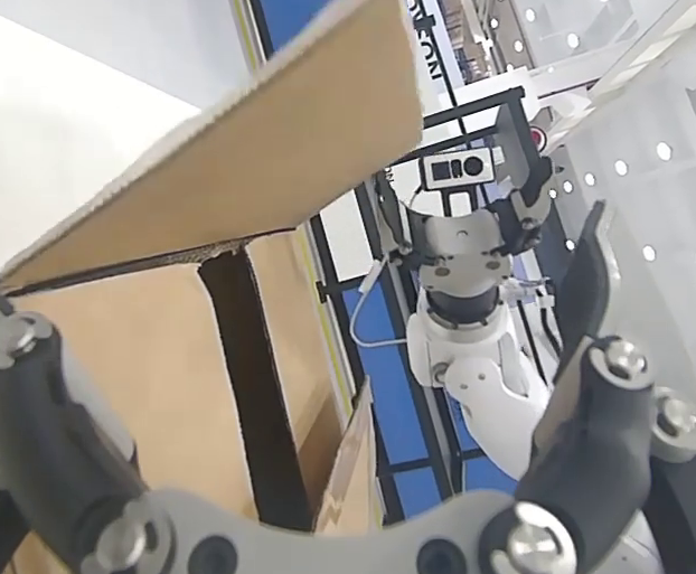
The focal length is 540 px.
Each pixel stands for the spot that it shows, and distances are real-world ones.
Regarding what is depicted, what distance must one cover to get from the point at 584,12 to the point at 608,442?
6234 millimetres

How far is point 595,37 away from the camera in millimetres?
5189

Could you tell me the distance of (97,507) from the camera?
0.070m

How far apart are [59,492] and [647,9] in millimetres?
5798

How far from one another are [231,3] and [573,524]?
11.206 feet

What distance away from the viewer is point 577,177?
255.67 inches

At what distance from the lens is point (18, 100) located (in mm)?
359

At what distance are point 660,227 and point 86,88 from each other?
654.2 cm

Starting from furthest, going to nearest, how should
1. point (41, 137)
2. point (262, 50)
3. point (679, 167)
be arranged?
point (679, 167)
point (262, 50)
point (41, 137)

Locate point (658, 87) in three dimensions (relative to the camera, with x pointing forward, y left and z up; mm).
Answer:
(5247, -3206, 2012)

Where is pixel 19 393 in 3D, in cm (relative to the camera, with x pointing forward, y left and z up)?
(7.6, 4.6, -1.5)

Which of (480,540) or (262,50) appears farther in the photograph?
(262,50)

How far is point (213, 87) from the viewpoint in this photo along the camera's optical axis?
2.447m

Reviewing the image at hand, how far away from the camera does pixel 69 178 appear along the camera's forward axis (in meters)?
0.402

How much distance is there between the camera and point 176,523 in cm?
6.6

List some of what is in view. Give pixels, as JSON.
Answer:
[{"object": "box", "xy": [175, 389]}]

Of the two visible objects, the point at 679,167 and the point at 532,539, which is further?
the point at 679,167

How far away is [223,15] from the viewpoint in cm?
278.1
